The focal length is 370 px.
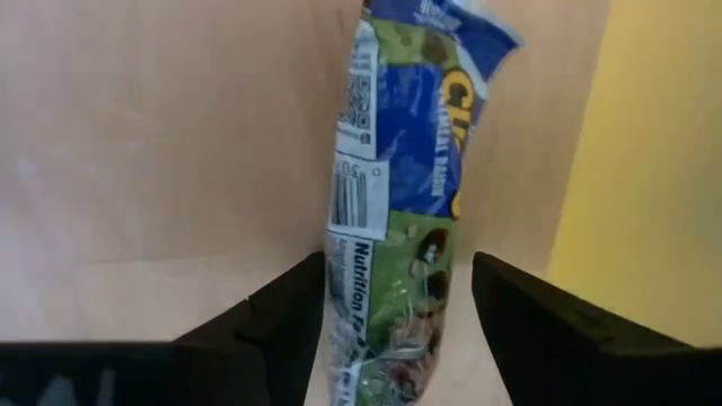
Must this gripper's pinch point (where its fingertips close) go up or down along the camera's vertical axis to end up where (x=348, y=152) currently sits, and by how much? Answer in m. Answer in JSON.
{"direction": "up", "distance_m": 0.030}

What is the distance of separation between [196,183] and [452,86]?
0.224 ft

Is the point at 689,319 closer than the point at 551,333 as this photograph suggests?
No

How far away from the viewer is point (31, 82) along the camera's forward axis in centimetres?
8.2

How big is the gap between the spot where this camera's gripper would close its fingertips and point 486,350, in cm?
5.3

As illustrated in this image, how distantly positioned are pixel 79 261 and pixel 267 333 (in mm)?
77

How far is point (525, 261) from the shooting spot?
4.48 inches

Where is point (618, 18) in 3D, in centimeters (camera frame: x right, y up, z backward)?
(6.0, 4.4, -8.5)

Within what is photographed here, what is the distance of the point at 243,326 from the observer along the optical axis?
0.206ft

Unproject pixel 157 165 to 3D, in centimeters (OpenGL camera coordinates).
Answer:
(-5.2, 1.0, -9.3)

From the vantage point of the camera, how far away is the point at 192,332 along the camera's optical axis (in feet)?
0.203

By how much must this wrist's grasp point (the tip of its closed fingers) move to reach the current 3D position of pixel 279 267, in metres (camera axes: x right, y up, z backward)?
(-0.036, 0.000, -0.001)

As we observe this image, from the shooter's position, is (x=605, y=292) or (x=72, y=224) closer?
(x=72, y=224)

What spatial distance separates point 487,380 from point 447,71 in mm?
118

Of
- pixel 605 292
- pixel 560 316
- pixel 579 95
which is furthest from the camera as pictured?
pixel 605 292

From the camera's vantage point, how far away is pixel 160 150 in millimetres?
91

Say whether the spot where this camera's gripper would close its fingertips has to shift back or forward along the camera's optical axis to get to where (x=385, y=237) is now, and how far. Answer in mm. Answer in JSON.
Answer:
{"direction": "back", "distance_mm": 27}

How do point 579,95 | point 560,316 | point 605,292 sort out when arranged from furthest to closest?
point 605,292
point 579,95
point 560,316

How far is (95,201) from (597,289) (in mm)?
153

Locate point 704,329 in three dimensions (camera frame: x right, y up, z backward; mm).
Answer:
(122, -44, -129)

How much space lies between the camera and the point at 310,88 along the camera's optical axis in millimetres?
88

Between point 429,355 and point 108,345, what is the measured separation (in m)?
0.078

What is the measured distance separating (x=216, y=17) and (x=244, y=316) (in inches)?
2.51

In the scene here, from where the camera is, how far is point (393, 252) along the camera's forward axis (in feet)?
0.274

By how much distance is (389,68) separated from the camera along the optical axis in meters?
0.072

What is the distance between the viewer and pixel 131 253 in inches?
4.07
